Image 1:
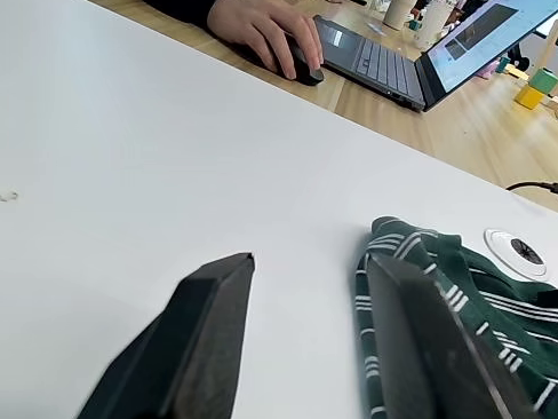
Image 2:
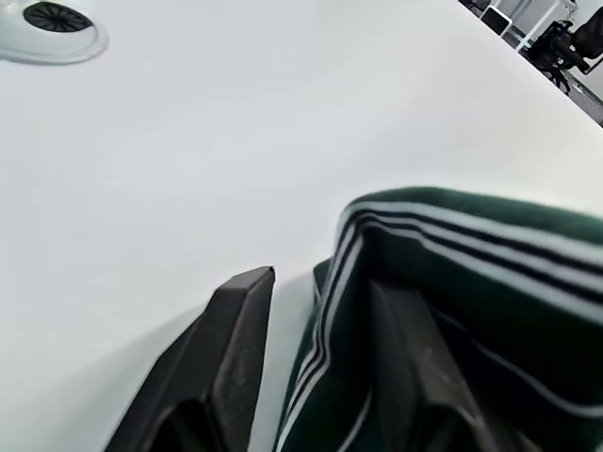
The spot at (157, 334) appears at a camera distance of 0.102 m.
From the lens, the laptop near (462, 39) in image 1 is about 0.623 m away.
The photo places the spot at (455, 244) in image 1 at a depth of 0.216 m.
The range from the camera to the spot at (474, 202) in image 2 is 0.069 m.
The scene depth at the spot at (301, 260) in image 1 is 0.198 m.
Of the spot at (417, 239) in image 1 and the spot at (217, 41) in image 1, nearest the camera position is the spot at (417, 239) in image 1.
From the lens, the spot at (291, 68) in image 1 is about 0.444 m away.
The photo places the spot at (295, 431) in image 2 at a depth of 0.089 m.
